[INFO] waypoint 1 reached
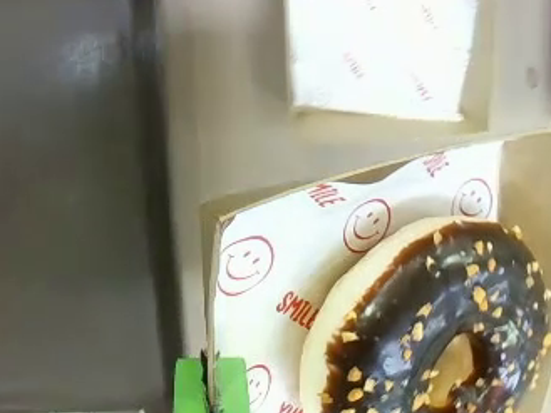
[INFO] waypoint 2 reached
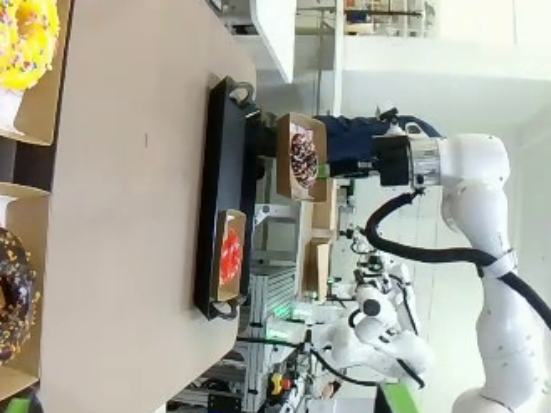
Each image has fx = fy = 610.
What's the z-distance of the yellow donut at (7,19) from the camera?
14 inches
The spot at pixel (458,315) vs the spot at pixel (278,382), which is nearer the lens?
the spot at pixel (278,382)
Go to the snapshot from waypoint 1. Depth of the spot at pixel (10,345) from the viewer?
15 inches
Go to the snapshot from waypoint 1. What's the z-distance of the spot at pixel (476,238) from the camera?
7 inches
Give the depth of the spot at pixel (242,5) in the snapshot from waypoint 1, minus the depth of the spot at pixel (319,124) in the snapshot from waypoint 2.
-28 inches
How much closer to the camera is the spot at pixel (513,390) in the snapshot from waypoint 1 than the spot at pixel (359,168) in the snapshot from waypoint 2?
35 inches
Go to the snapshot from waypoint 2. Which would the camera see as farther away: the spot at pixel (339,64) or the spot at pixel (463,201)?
the spot at pixel (339,64)
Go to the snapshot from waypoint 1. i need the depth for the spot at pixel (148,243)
15 inches
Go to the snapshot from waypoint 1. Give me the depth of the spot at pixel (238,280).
6 inches
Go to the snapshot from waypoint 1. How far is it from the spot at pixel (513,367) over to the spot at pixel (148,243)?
10 inches
